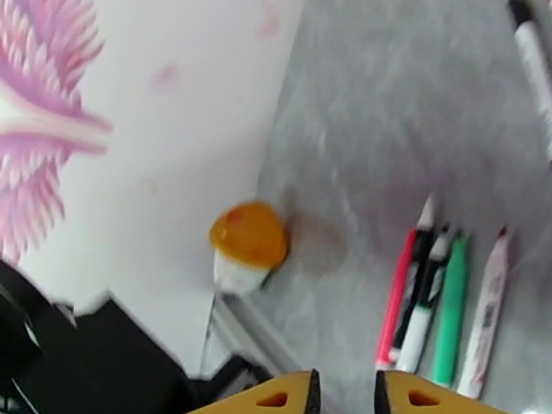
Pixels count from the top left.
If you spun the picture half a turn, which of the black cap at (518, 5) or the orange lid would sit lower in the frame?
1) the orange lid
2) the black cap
2

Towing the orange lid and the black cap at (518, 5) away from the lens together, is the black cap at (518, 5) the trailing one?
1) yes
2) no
1

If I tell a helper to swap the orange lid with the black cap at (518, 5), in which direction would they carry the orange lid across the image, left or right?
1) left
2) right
2

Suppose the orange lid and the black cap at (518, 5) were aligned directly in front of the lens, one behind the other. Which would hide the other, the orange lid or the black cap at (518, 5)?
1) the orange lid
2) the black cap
2

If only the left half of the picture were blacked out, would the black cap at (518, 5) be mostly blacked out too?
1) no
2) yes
1

